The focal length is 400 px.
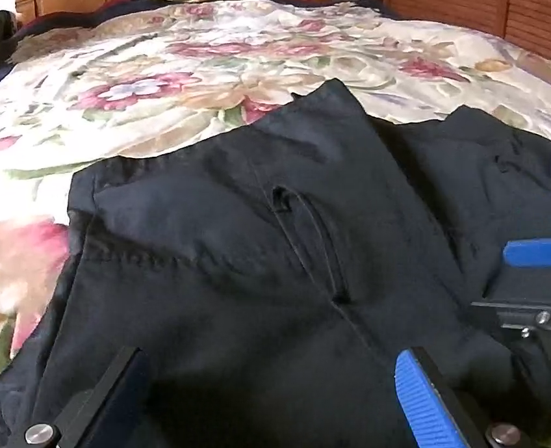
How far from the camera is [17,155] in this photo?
1.331ft

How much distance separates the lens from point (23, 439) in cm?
6.3

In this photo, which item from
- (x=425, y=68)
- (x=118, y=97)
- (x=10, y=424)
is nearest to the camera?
(x=10, y=424)

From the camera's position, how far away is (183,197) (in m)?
0.23

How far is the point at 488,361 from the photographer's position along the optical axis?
0.462 ft

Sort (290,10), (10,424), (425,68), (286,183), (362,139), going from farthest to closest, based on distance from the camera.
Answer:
(290,10), (425,68), (362,139), (286,183), (10,424)

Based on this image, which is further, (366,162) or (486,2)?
(486,2)

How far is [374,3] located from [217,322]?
1.70 m

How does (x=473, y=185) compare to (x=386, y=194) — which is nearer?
(x=386, y=194)

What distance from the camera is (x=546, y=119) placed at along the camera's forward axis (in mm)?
505

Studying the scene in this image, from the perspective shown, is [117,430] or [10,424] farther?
[10,424]

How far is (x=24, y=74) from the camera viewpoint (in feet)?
2.70

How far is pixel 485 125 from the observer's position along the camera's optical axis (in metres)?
0.39

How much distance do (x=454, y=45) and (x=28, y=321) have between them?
94.2cm

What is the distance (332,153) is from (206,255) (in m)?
0.12

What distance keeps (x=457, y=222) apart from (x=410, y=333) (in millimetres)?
112

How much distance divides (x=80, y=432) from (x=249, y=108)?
18.37 inches

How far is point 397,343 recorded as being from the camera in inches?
6.07

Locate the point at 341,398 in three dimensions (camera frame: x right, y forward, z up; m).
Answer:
(0.023, 0.130, -0.061)

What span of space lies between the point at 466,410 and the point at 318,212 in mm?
146

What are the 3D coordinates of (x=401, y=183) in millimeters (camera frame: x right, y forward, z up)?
(78, 240, 26)

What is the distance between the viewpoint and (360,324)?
161 millimetres

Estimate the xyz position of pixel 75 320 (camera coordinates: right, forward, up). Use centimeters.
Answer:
(-7.9, 14.2, -3.7)
